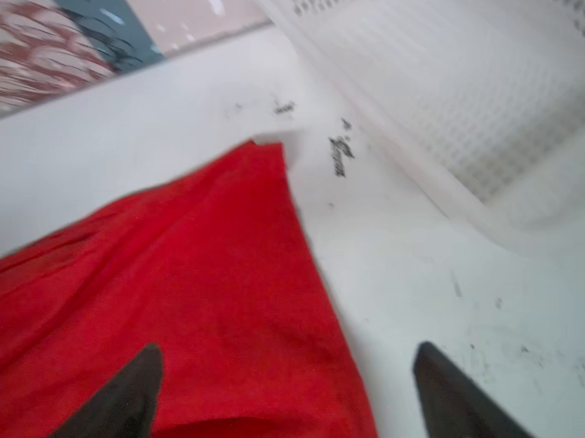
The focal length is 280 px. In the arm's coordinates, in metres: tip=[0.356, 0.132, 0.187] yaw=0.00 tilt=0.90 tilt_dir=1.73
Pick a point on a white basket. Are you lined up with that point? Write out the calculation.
White basket: pixel (510, 62)
Where the gripper would land if lowered vertically: (326, 339)
Gap right in the image ~ 0.213 m
Gap up in the image ~ 0.251 m
Image right, in the arm's axes = (cos(yaw), sin(yaw)) = (cos(0.00), sin(0.00)) = (1.000, 0.000)
Image up, in the arm's axes = (-sin(yaw), cos(yaw)) = (0.000, 1.000)
Move = gap right * image right + gap up * image up = 0.213 * (1.000, 0.000) + 0.251 * (0.000, 1.000) = (0.213, 0.251) m
Target = tip + move = (0.356, 0.132) + (0.213, 0.251) = (0.569, 0.383) m
Distance to move = sqrt(0.213**2 + 0.251**2) = 0.329 m
Lined up (within 0.02 m)? 0.329 >= 0.02, so no
